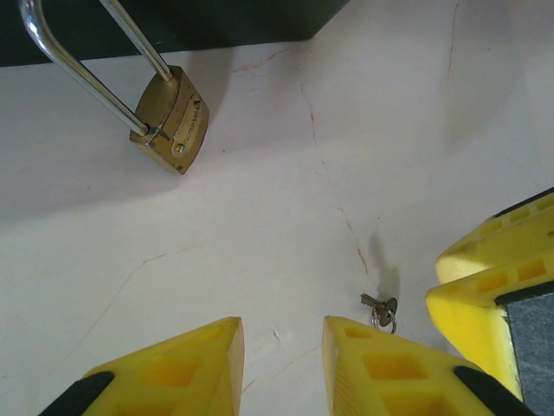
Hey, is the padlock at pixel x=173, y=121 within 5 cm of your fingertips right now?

no

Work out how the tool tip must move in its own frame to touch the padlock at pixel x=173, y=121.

3.6 cm to the left, 4.8 cm up and 4.4 cm forward

